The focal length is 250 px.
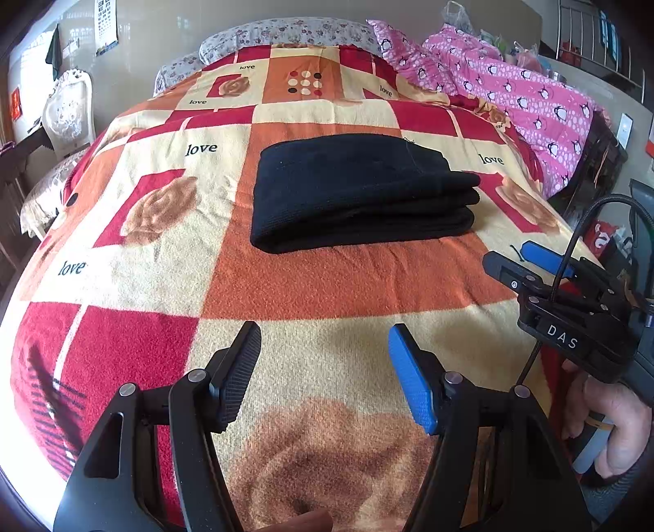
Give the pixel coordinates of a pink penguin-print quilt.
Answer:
(511,94)

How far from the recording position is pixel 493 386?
0.412ft

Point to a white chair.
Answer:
(67, 111)

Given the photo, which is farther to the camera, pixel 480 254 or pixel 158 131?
pixel 158 131

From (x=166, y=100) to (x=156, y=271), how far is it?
0.73m

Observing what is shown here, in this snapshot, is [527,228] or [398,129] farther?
[398,129]

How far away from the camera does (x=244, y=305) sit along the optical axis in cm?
16.5

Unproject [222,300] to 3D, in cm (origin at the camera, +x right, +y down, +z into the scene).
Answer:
(-7.1, 2.4, 16.7)

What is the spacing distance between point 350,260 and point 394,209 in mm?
53

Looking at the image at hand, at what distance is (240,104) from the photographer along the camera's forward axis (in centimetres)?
57.9

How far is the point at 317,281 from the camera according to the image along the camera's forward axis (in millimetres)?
182

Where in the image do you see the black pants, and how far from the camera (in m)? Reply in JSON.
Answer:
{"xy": [359, 190], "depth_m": 0.176}

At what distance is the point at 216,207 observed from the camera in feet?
0.81

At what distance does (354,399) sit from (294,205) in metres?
0.13

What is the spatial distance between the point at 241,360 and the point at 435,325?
0.13 meters

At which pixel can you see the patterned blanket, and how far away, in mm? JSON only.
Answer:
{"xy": [328, 286], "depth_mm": 179}

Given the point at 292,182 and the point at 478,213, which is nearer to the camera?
the point at 292,182

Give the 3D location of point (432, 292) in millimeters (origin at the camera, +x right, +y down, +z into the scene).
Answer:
(82, 19, 177)

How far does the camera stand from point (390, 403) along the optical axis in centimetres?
12.3

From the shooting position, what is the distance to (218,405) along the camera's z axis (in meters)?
0.07

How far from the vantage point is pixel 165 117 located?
1.635 ft
